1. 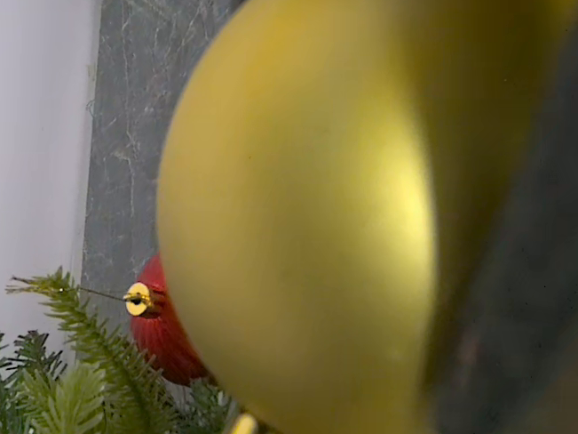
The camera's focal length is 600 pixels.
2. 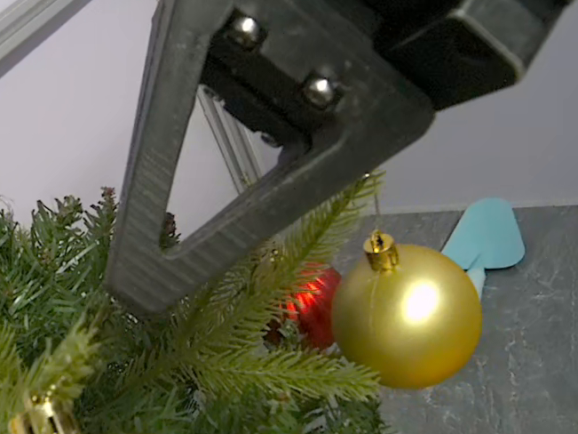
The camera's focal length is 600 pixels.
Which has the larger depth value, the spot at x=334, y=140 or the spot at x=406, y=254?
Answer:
Probably the spot at x=406, y=254.
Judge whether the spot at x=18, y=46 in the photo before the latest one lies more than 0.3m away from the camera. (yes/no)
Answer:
Yes
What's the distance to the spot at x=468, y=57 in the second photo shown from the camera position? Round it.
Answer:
The depth is 0.13m.
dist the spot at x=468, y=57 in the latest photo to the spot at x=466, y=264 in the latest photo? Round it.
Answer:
About 0.57m.
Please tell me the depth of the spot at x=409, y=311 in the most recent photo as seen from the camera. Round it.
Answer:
It's roughly 0.26m from the lens.
